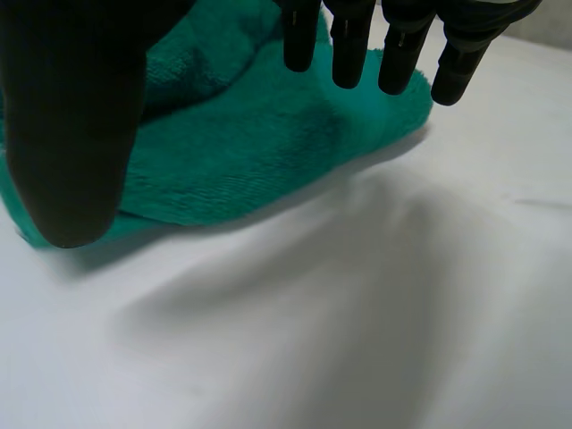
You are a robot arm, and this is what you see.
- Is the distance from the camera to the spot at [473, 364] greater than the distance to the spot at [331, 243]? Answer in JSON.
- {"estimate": false}
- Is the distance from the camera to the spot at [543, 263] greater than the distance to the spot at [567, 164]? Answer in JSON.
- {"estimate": false}
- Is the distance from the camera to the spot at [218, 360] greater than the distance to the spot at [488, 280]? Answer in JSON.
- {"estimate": false}
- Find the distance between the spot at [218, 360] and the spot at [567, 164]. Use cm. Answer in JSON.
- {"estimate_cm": 29.5}
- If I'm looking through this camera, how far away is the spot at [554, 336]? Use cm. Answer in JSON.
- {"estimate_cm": 14.9}
